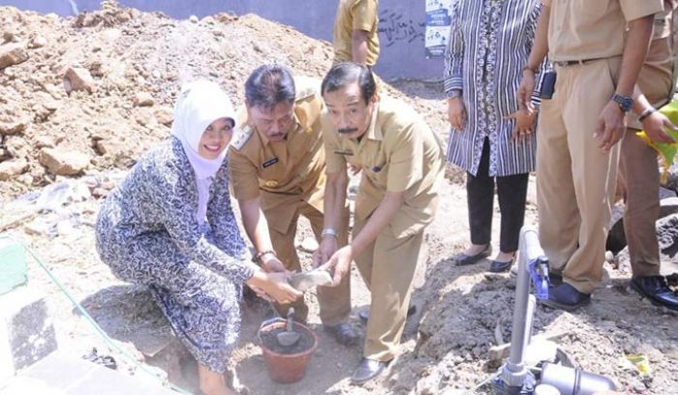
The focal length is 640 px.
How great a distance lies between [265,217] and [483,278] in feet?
4.30

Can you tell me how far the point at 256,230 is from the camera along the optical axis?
330cm

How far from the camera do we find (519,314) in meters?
1.63

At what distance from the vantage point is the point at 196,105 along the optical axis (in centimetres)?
275

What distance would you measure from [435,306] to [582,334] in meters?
0.99

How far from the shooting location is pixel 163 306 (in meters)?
3.12

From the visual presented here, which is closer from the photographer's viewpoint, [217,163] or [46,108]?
[217,163]

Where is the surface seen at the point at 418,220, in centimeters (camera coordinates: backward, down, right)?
(-333, 12, 41)

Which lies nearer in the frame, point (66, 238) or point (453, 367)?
point (453, 367)

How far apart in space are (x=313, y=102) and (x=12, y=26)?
580cm

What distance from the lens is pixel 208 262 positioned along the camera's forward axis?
114 inches

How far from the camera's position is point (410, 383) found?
3135mm

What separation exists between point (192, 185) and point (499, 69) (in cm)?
180

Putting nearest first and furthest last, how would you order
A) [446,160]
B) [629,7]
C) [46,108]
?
[629,7] < [446,160] < [46,108]

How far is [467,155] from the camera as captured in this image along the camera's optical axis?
12.4 feet

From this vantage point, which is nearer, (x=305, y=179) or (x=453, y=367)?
(x=453, y=367)

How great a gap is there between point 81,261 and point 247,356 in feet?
3.89

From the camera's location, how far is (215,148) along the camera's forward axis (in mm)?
2852

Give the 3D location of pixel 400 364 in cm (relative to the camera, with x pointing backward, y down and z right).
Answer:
(-345, 90, 33)

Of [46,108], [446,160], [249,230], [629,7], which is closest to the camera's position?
[629,7]

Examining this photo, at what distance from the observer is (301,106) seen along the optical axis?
11.4ft

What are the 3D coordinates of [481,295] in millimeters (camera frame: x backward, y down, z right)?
(-3346, 511, 742)

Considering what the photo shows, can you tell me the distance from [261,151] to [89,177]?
2629 millimetres
